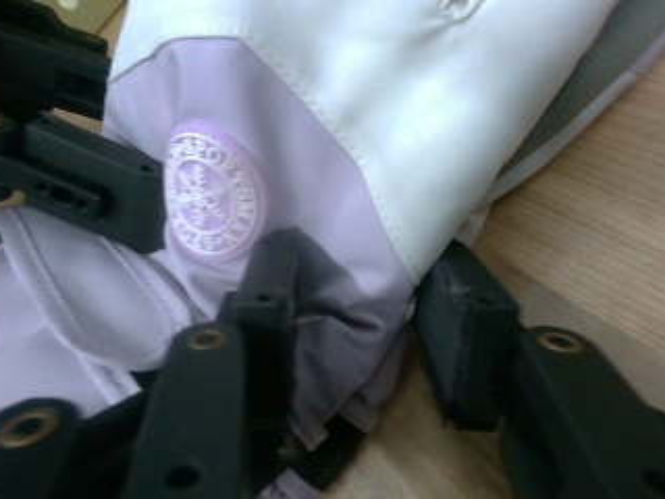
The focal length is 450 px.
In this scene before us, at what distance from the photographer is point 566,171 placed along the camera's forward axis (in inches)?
4.59

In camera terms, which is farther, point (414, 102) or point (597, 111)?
point (597, 111)

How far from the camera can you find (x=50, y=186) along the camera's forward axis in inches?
3.44

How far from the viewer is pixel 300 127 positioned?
0.279ft

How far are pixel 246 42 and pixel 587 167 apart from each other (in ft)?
0.289

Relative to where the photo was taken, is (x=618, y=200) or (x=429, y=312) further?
(x=618, y=200)

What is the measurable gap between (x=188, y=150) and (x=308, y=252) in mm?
31

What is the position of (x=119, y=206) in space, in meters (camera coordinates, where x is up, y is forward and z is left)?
(0.009, 0.094, 0.045)

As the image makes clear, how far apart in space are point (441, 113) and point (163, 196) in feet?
0.193

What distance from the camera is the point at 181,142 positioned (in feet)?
0.281

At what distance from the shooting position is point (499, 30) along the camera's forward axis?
73mm

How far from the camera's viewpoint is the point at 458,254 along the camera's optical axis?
0.087 m

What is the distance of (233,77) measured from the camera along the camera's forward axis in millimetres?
81

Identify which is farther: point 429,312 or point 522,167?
point 522,167

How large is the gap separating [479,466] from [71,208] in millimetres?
103

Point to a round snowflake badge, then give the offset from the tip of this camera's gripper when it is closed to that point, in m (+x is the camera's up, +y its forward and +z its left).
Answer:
[210, 196], offset (0.017, -0.024, 0.028)

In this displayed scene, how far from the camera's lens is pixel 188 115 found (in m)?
0.087

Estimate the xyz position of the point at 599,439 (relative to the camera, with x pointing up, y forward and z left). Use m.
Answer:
(-0.021, 0.052, -0.030)
